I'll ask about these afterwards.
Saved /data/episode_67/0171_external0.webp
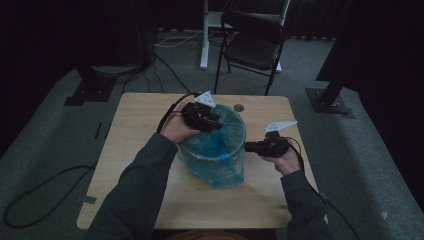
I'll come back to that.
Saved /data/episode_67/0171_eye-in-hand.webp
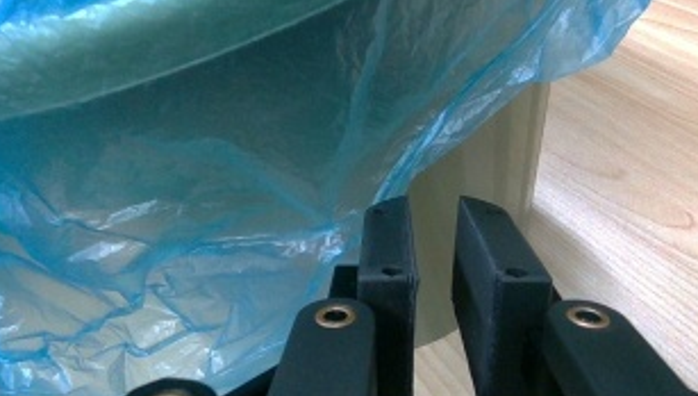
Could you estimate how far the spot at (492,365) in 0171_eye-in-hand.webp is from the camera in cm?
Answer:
It's about 7.8cm away.
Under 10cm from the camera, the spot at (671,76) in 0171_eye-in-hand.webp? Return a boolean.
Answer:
false
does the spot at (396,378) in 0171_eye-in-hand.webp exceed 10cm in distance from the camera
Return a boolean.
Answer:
false
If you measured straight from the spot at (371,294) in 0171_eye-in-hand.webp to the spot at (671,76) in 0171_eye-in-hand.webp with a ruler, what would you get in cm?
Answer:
Roughly 29.2cm in a straight line.
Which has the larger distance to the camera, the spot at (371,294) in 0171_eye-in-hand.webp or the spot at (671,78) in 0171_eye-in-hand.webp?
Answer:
The spot at (671,78) in 0171_eye-in-hand.webp is the more distant one.
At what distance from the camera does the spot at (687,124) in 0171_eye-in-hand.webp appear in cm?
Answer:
It's about 25.9cm away.
